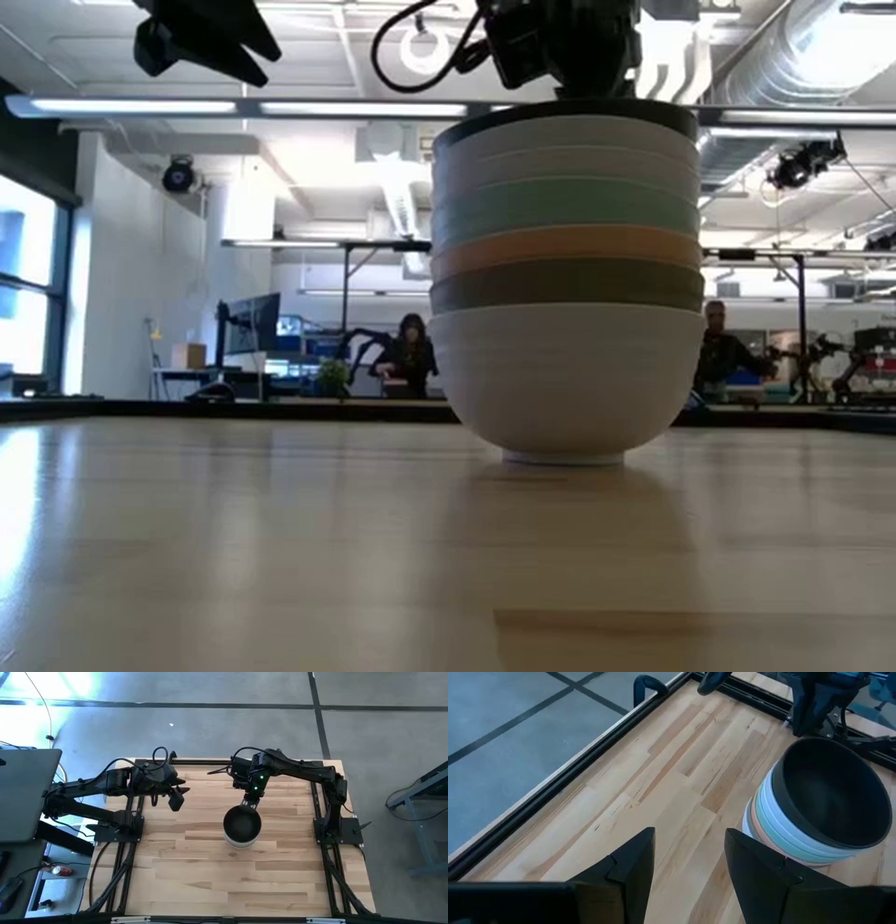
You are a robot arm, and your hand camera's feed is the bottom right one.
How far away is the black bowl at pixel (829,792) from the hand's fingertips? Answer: It measures 30.8 centimetres.
